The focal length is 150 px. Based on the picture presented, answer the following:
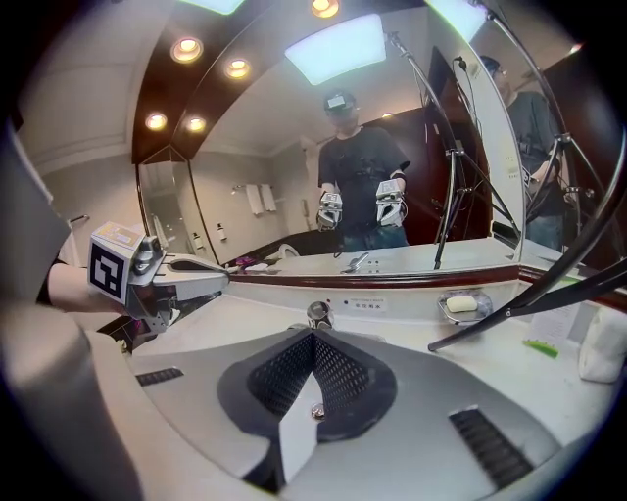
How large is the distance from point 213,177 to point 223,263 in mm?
921

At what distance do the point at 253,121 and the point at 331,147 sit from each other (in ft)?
3.91

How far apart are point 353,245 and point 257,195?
1.38 meters

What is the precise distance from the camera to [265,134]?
4.907ft

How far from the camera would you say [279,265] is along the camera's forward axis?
1138 mm

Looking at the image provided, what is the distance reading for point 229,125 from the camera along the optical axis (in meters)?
1.14

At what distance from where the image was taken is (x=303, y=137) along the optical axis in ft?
5.43

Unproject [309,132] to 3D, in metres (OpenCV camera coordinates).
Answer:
(-0.080, -1.615, 1.652)

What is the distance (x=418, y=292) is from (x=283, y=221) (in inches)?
80.10

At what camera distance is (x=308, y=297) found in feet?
1.47

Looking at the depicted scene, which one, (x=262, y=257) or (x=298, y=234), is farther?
(x=298, y=234)

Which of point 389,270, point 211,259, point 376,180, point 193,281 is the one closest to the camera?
point 193,281

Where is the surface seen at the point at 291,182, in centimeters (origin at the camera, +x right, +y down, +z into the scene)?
(-32.5, -97.5, 190.6)

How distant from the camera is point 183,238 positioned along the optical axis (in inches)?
42.63

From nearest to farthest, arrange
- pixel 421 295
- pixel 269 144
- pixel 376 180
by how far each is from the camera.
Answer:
pixel 421 295 → pixel 376 180 → pixel 269 144

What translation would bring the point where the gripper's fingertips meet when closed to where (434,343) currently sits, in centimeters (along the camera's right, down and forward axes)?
(23.5, 12.1, 10.3)

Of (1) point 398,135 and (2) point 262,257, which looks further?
(2) point 262,257

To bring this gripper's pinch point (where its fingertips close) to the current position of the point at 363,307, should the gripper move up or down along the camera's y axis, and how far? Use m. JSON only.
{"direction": "down", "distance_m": 0.089}

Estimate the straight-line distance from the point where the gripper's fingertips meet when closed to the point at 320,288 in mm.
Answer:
301

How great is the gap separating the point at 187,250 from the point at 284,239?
123.8cm

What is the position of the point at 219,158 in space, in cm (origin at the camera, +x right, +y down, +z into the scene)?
(-106.8, -107.2, 132.1)

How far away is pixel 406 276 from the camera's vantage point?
29.0 cm

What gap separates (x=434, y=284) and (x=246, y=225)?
1.75 metres

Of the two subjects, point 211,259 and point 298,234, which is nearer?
point 211,259

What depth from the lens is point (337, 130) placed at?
0.71m

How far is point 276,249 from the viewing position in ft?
6.29

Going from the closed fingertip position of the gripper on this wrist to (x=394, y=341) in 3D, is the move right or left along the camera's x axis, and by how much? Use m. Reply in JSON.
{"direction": "right", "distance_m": 0.183}
